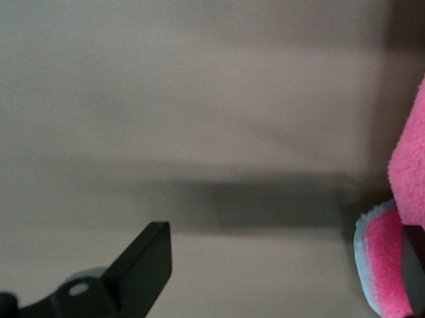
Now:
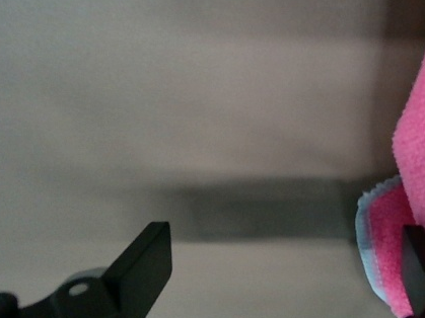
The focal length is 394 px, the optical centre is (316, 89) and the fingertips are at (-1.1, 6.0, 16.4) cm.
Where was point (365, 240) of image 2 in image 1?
[362, 258]
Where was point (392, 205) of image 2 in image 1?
[387, 225]
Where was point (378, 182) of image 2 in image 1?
[375, 205]
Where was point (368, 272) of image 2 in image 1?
[365, 288]
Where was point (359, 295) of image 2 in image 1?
[355, 306]
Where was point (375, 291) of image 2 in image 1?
[371, 305]
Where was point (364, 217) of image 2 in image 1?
[362, 236]
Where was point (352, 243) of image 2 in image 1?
[350, 257]
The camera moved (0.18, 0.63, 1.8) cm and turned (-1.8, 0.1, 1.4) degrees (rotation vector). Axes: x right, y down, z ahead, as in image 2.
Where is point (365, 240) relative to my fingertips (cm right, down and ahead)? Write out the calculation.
Same point in image 1: (362, 258)
Lens distortion: small
With the camera's turn undone = (362, 258) rotated by (1.8, -0.1, -1.4) degrees = (365, 242)
Shift in y = 242 − 240 = 2 px, too small to triangulate
Estimated depth ≈ 15.8 cm
Right of the camera = (x − centre x) × depth / focal length = (365 − 316) × 15.8 / 394 = 2.0 cm
Down from the camera = (y − centre y) × depth / focal length = (240 − 89) × 15.8 / 394 = 6.1 cm
Offset = (right, down, depth) − fingertips = (2.0, 6.1, 15.8) − (-1.1, 6.0, 16.4) = (3.1, 0.1, -0.6) cm
Between the fingers? maybe
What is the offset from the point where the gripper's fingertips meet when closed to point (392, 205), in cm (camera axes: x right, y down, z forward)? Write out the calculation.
Same point in image 1: (387, 225)
Lens distortion: small
With the camera's turn undone = (387, 225) rotated by (1.8, -0.1, -1.4) degrees = (389, 210)
Shift in y = 210 − 205 = 5 px, too small to triangulate
Estimated depth ≈ 15.3 cm
Right of the camera = (x − centre x) × depth / focal length = (392 − 316) × 15.3 / 394 = 3.0 cm
Down from the camera = (y − centre y) × depth / focal length = (205 − 89) × 15.3 / 394 = 4.5 cm
Offset = (right, down, depth) − fingertips = (3.0, 4.5, 15.3) − (-1.1, 6.0, 16.4) = (4.1, -1.5, -1.1) cm
Between the fingers? maybe
